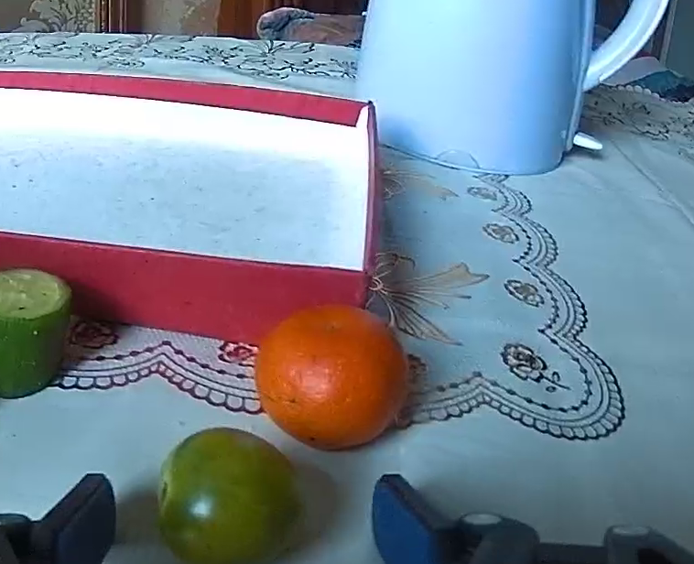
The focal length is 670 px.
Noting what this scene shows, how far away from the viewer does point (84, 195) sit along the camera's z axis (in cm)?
30.4

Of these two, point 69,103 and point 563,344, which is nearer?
point 563,344

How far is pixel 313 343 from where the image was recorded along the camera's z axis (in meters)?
0.184

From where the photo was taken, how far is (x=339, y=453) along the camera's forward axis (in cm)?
19.0

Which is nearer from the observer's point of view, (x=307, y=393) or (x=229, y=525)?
(x=229, y=525)

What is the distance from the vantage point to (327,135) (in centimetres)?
37.5

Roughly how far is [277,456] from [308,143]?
25.2 cm

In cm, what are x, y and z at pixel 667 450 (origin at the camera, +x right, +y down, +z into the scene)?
(11.2, 5.5, 21.1)

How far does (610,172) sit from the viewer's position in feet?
1.477

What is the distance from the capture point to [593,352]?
0.255 m

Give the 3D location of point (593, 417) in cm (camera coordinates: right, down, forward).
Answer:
(8.5, 4.5, 22.0)

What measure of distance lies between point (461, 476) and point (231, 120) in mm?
256

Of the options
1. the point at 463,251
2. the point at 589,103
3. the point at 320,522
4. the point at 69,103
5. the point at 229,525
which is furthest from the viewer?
the point at 589,103

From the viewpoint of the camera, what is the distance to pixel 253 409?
202mm

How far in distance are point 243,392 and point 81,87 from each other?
0.829ft

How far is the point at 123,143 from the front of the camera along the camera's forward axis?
36.4 centimetres

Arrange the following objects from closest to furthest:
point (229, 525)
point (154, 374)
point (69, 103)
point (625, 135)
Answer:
point (229, 525) < point (154, 374) < point (69, 103) < point (625, 135)

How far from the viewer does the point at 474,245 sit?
0.314 metres

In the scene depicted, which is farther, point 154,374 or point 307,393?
point 154,374

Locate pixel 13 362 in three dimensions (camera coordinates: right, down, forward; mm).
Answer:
(-97, 23, 183)

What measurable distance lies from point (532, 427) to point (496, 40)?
0.260 meters

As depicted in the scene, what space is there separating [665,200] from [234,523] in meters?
0.387

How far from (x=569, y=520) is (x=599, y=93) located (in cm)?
61.3
